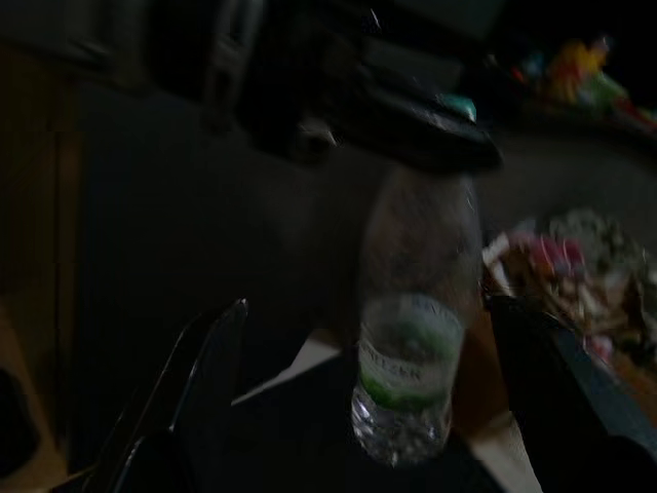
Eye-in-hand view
the depth at pixel (130, 38)? Measure in mm. Format: JSON
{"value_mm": 147}
How far does the camera sit from pixel (550, 242)? Measure in mm. Format: JSON
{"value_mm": 1080}
With pixel (214, 362) as zero, what's the depth of pixel (570, 285)? Measure in mm. Format: JSON
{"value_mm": 1002}
What is the direct line distance between pixel (130, 38) and pixel (550, 242)? Measure in mm. Format: JSON
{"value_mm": 1137}
